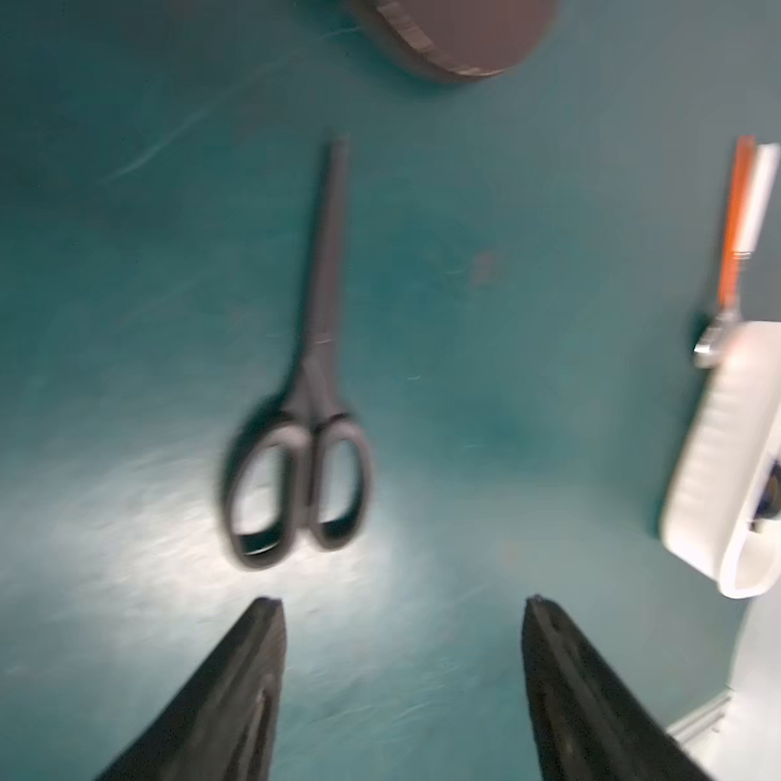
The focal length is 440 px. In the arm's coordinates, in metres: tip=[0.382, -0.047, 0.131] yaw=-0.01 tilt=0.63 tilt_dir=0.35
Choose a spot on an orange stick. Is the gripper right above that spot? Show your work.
Orange stick: pixel (744, 153)
Spot straight below the gripper: (258, 448)
Error right in the image ≈ 0.398 m
Error up in the image ≈ 0.148 m
Image right, in the arm's axes = (cos(yaw), sin(yaw)) = (cos(-0.01), sin(-0.01)) = (1.000, -0.010)
Image up, in the arm's axes = (-sin(yaw), cos(yaw)) = (0.010, 1.000)
Move = error right × image right + error up × image up = 0.398 × (1.000, -0.010) + 0.148 × (0.010, 1.000) = (0.399, 0.144) m
Target = tip + move = (0.382, -0.047) + (0.399, 0.144) = (0.781, 0.097) m
Length of the move = √(0.399² + 0.144²) = 0.424 m
Lined up (within 0.02 m)? 0.424 ≥ 0.02, so no
